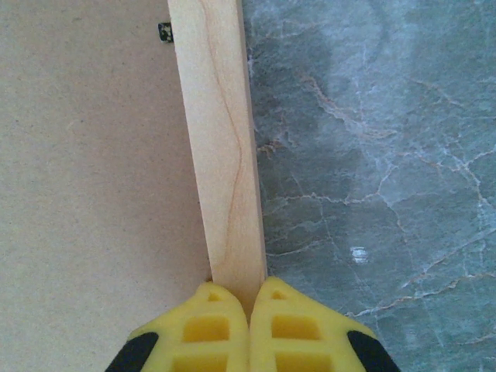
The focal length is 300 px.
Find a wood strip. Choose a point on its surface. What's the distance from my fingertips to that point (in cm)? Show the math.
Where the fingertips would meet: pixel (252, 297), depth: about 9.3 cm
Wood strip: pixel (207, 26), depth: about 7.1 cm
Ahead = object depth - fingertip depth = 7.1 - 9.3 = -2.2 cm
Right of the fingertips: about -1.1 cm
Down from the fingertips: about -7.2 cm
Total distance = sqrt(ahead^2 + right^2 + down^2) = sqrt((-2.2)^2 + (-1.1)^2 + (-7.2)^2) = 7.6 cm
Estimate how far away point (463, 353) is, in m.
0.109
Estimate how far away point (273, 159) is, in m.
0.090
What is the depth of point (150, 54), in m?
0.085
